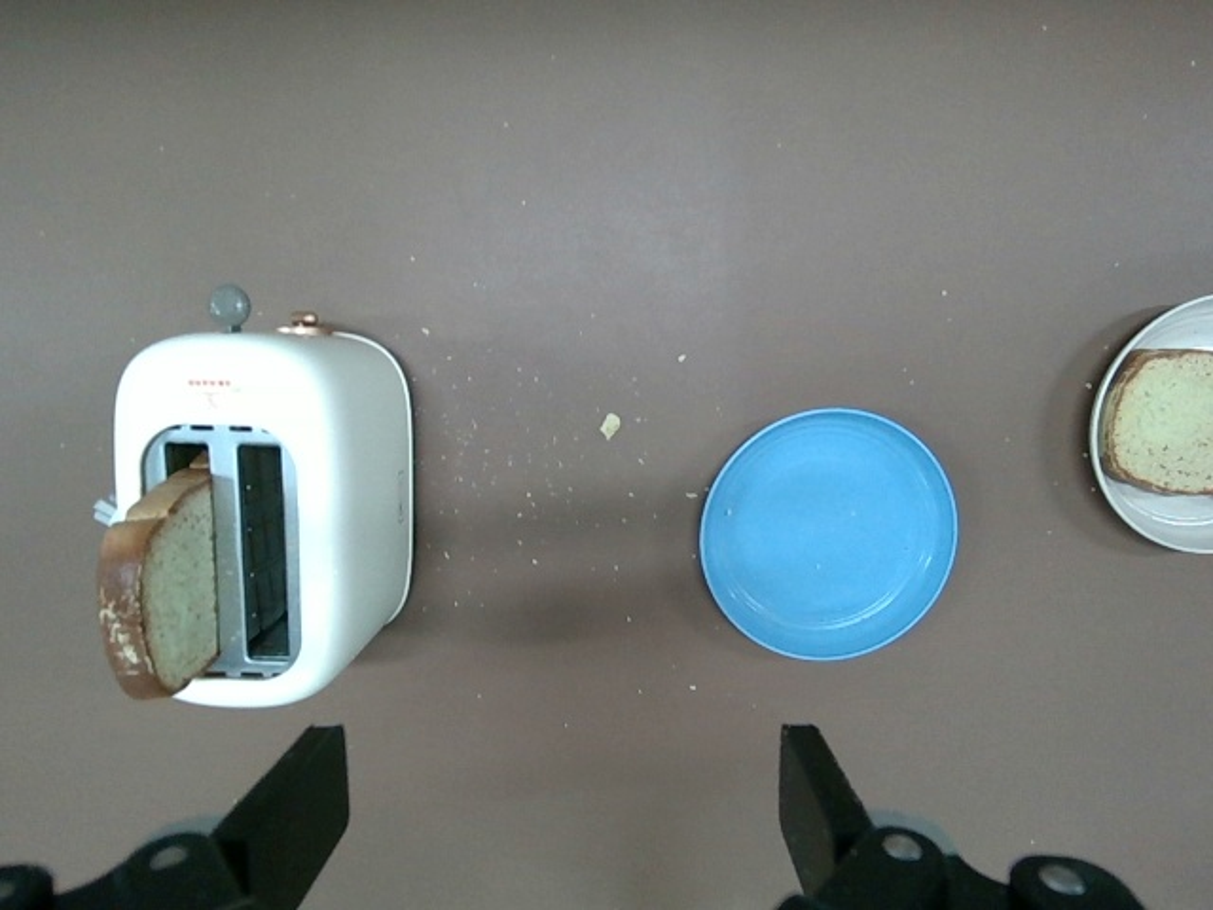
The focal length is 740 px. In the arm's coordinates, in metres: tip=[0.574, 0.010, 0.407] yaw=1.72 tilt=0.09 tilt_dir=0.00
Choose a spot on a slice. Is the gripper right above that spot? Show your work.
Slice: at (158, 615)
Going straight down, the gripper lands at: (606, 451)
Gap right in the picture ~ -0.219 m
Gap up in the picture ~ -0.042 m
Picture right, in the arm's axes = (cos(yaw), sin(yaw)) = (cos(1.72), sin(1.72)) = (-0.149, 0.989)
Picture up, in the arm's axes = (-sin(yaw), cos(yaw)) = (-0.989, -0.149)
Move = gap right * picture right + gap up * picture up = -0.219 * (-0.149, 0.989) + (-0.042) * (-0.989, -0.149) = (0.074, -0.210) m
Target = tip + move = (0.574, 0.010) + (0.074, -0.210) = (0.648, -0.200) m
Distance to move = sqrt(0.074**2 + (-0.210)**2) = 0.223 m
Lined up (within 0.02 m)? 0.223 >= 0.02, so no
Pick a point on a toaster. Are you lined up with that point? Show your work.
Toaster: at (296, 412)
Going straight down, the gripper lands at: (606, 451)
Gap right in the picture ~ -0.168 m
Gap up in the picture ~ 0.052 m
Picture right, in the arm's axes = (cos(yaw), sin(yaw)) = (cos(1.72), sin(1.72)) = (-0.149, 0.989)
Picture up, in the arm's axes = (-sin(yaw), cos(yaw)) = (-0.989, -0.149)
Move = gap right * picture right + gap up * picture up = -0.168 * (-0.149, 0.989) + 0.052 * (-0.989, -0.149) = (-0.026, -0.174) m
Target = tip + move = (0.574, 0.010) + (-0.026, -0.174) = (0.548, -0.164) m
Distance to move = sqrt((-0.026)**2 + (-0.174)**2) = 0.176 m
Lined up (within 0.02 m)? 0.176 >= 0.02, so no
